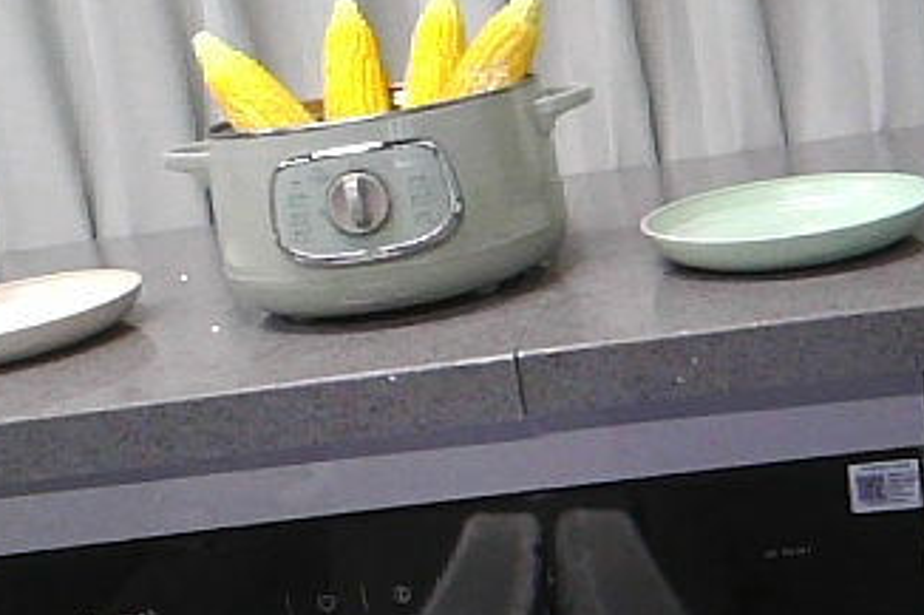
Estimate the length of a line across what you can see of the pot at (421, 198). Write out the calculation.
True size ≈ 23.3 cm
Opposite edges: (220, 232), (558, 176)
Size in the image = √((558 - 220)² + (232 - 176)²) = 343 px
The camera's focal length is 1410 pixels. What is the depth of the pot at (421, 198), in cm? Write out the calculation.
Distance = focal length × true size / size in the image = 1410 × 23.3 / 343 = 95.8 cm
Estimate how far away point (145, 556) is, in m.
0.88
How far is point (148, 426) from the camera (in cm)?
83.8
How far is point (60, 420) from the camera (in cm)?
84.3
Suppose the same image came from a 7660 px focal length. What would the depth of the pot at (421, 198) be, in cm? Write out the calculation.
Distance = focal length × true size / size in the image = 7660 × 23.3 / 343 = 520.3 cm
